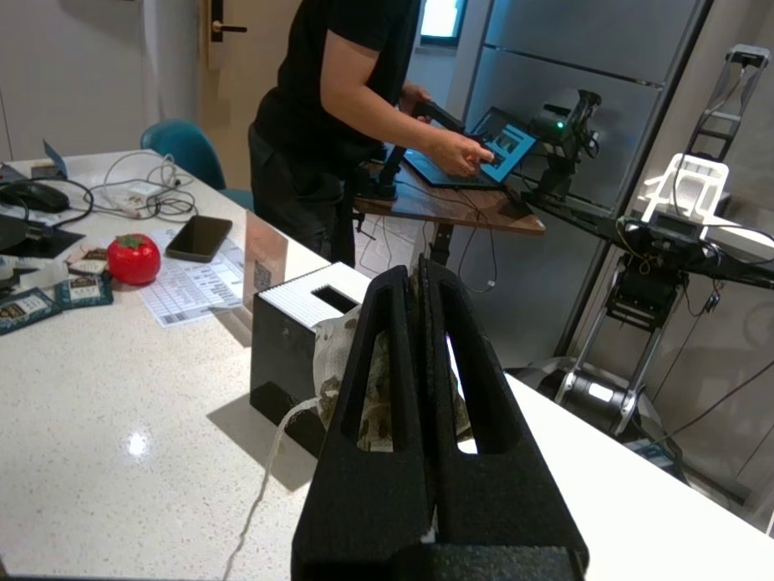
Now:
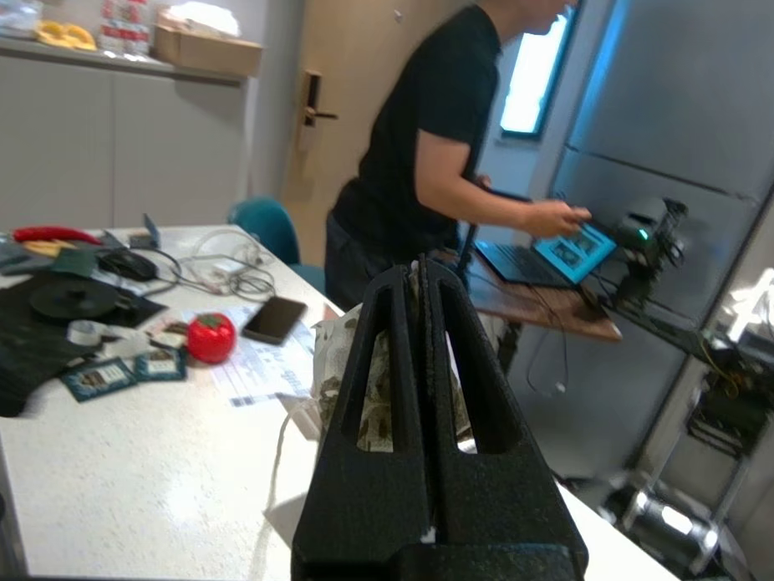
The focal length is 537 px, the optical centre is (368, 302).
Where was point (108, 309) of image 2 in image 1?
[17, 242]
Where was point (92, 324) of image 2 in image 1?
[2, 258]
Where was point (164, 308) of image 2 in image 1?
[80, 237]
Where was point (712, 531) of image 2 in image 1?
[630, 398]
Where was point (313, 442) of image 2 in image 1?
[247, 348]
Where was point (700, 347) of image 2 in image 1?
[616, 232]
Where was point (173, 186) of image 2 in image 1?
[75, 116]
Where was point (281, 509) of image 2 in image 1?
[224, 409]
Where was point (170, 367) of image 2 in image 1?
[95, 292]
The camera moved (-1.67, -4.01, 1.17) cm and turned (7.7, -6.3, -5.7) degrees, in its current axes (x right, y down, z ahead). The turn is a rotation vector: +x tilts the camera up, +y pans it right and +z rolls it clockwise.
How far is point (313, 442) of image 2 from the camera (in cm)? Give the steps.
In image 1: (247, 348)
Lens distortion: small
Corrected for the turn = (247, 348) rotated by (-7.7, 6.3, 5.7) degrees = (299, 411)
Shift in y = 411 − 442 = -31 px
Pixels from centre = 411 − 302 = 109 px
Depth = (focal length × move down − pixels from centre × move ahead) / shift = (537 × (-4.01) − 109 × 1.17) / (-31) = (-2153.37 − 127.53) / (-31) = -2280.9 / (-31) = 73.6 cm
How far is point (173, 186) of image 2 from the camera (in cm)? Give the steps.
In image 1: (75, 116)
Lens distortion: small
Corrected for the turn = (75, 116) rotated by (-7.7, 6.3, 5.7) degrees = (171, 178)
Shift in y = 178 − 186 = -8 px, too small to triangulate
Depth by eye ≈ 228.3 cm
